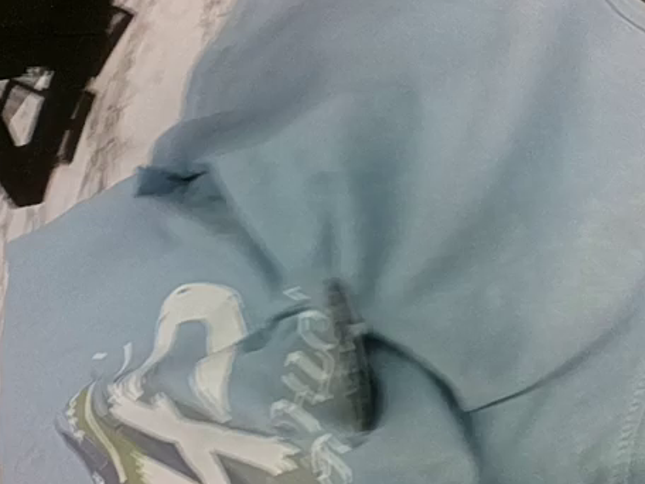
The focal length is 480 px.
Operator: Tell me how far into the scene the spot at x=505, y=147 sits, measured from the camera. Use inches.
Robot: about 5.6 in
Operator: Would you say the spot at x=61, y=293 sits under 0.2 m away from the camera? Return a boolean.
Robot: false
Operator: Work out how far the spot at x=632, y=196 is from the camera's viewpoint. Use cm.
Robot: about 11.4 cm
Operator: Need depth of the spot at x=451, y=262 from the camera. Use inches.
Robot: about 5.7 in
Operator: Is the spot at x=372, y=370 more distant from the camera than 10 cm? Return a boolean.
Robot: true
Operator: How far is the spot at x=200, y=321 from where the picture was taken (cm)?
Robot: about 21.3 cm
